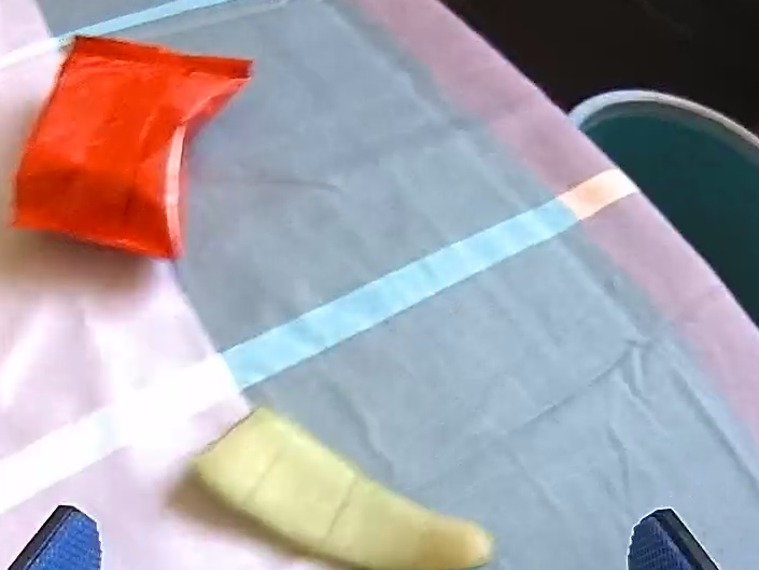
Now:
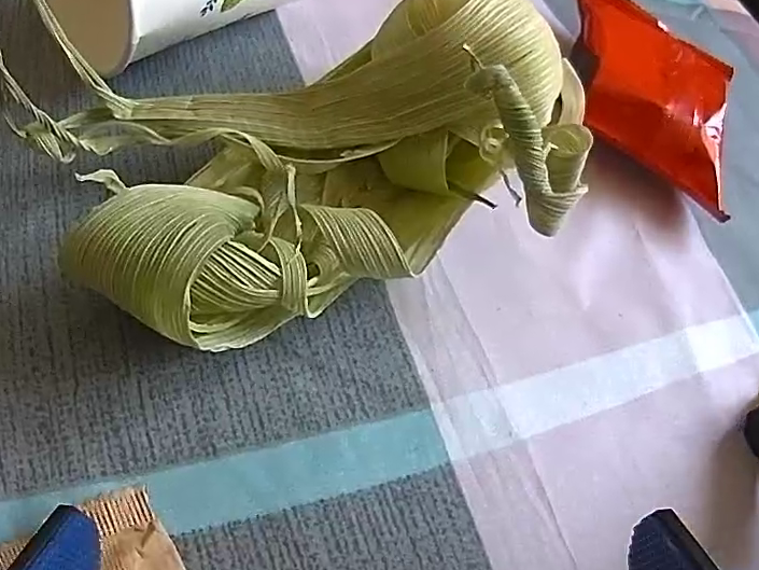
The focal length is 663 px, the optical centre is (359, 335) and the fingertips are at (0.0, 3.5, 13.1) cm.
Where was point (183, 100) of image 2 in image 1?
out of view
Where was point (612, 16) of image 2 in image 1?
[75, 82]
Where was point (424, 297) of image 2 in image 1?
out of view
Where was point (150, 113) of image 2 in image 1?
out of view
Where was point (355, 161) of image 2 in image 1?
out of view
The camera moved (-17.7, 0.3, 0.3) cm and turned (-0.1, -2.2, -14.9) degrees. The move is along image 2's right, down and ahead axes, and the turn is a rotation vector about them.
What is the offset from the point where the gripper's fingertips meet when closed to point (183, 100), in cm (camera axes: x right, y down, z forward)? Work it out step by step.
Match in image 1: out of view, so can't triangulate
Depth ≈ 16.5 cm
Right of the camera ≈ -4.7 cm
Down from the camera ≈ -6.3 cm
Offset = (right, down, depth) - fingertips = (-4.7, -6.3, 16.5) - (0.0, 3.5, 13.1) = (-4.7, -9.8, 3.4) cm
Would the fingertips close on that exact spot? no
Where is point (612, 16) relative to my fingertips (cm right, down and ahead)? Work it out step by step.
Match in image 1: (75, 82)
Lens distortion: too large to triangulate
Depth ≈ 23.7 cm
Right of the camera ≈ 10.5 cm
Down from the camera ≈ -13.2 cm
Offset = (right, down, depth) - fingertips = (10.5, -13.2, 23.7) - (0.0, 3.5, 13.1) = (10.5, -16.7, 10.6) cm
Would the fingertips close on that exact spot? no
